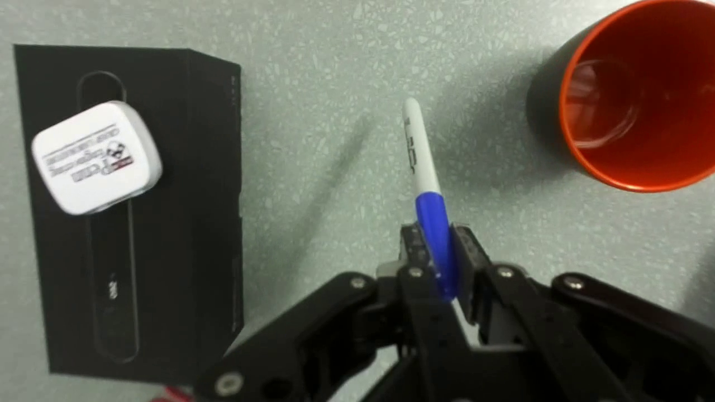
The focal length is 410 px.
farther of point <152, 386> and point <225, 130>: point <152, 386>
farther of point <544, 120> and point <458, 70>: point <458, 70>
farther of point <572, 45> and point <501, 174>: point <501, 174>
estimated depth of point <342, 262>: 31 centimetres
